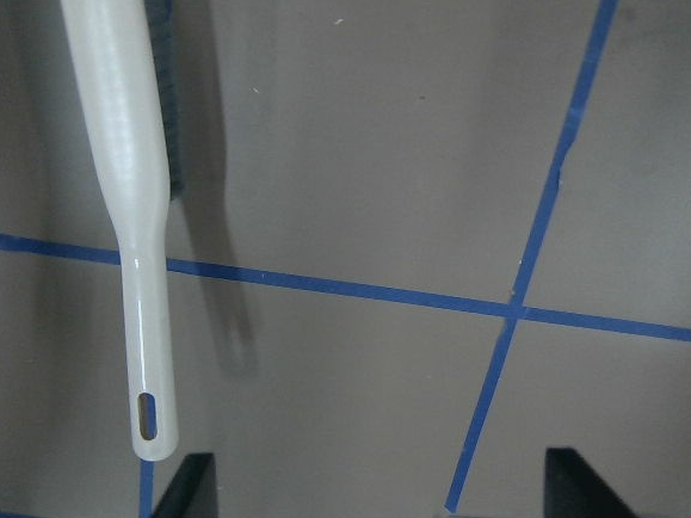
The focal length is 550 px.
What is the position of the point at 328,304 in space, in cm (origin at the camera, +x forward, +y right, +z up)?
(37.4, -1.1, -3.1)

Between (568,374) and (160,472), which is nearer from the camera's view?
(568,374)

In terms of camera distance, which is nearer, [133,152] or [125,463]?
[133,152]

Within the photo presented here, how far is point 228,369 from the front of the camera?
0.39 metres

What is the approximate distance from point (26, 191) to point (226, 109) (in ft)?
0.45

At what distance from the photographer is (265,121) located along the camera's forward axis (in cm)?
32.7

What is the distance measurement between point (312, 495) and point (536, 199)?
11.17 inches

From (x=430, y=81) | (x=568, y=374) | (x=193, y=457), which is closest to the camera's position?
(x=193, y=457)

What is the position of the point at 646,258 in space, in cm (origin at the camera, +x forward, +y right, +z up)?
(36.7, 20.0, 0.0)

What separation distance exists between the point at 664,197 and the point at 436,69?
169 millimetres

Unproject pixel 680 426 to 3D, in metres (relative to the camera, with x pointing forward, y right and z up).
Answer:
(0.420, 0.256, -0.128)

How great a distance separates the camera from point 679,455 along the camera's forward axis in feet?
1.41

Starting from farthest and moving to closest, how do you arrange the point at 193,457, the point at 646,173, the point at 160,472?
1. the point at 160,472
2. the point at 646,173
3. the point at 193,457

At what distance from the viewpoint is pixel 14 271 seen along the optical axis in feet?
1.18

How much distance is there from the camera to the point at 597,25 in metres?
0.31

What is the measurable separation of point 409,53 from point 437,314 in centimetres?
17.0

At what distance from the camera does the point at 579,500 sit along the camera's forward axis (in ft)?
0.41

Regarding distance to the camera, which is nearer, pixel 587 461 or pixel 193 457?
pixel 193 457

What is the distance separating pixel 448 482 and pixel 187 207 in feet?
0.95

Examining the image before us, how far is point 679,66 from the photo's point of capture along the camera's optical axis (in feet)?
1.05

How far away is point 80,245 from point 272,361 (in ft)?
0.49

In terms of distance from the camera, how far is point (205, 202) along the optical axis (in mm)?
345

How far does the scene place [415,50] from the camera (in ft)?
1.03
